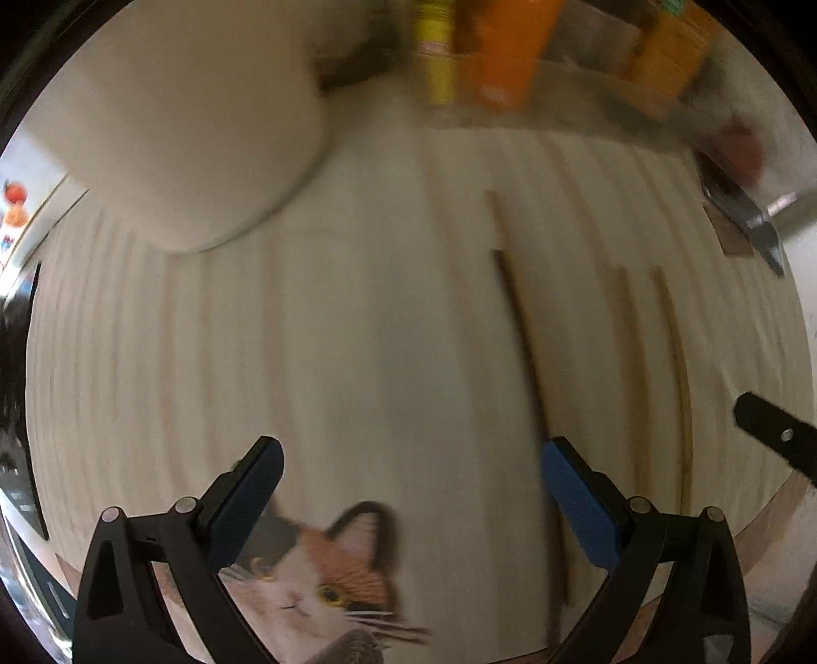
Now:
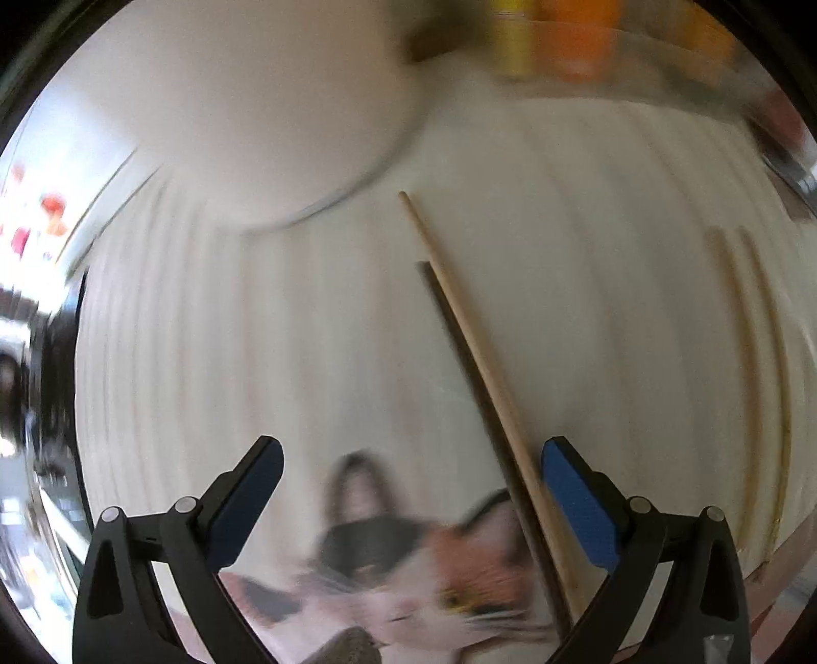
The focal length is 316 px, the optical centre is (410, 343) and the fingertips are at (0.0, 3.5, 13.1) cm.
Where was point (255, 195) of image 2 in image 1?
[176, 222]
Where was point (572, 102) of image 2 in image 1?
[493, 133]
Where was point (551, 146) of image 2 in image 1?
[466, 175]
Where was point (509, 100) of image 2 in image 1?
[425, 129]
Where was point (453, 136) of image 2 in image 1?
[362, 166]
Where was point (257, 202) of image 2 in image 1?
[177, 228]
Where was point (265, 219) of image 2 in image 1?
[184, 246]
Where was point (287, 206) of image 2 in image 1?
[204, 232]
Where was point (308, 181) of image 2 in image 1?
[223, 208]
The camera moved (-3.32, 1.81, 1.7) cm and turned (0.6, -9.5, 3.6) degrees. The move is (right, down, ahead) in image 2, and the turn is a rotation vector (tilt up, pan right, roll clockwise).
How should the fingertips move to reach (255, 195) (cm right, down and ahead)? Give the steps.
Match in image 1: (176, 222)
Lens distortion: significant, but it mostly cancels in the depth
Corrected for the turn = (176, 222) rotated by (-0.6, 9.5, -3.6) degrees = (243, 249)
Parallax in y = 249 - 195 = 54 px
Pixels from centre = 249 - 343 = -94 px
Depth = (focal length × move down - pixels from centre × move ahead) / parallax = (316 × 1.81 - (-94) × 1.7) / 54 = (571.96 - (-159.8)) / 54 = 731.76 / 54 = 13.6 cm
Right of the camera ≈ -8.1 cm
Down from the camera ≈ -7.7 cm
Offset = (right, down, depth) - fingertips = (-8.1, -7.7, 13.6) - (0.0, 3.5, 13.1) = (-8.1, -11.2, 0.5) cm
Between the fingers? no
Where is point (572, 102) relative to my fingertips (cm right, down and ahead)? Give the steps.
Match in image 1: (493, 133)
Lens distortion: too large to triangulate
Estimated depth ≈ 13.6 cm
Right of the camera ≈ 10.2 cm
Down from the camera ≈ -15.2 cm
Offset = (right, down, depth) - fingertips = (10.2, -15.2, 13.6) - (0.0, 3.5, 13.1) = (10.2, -18.7, 0.5) cm
Between the fingers? no
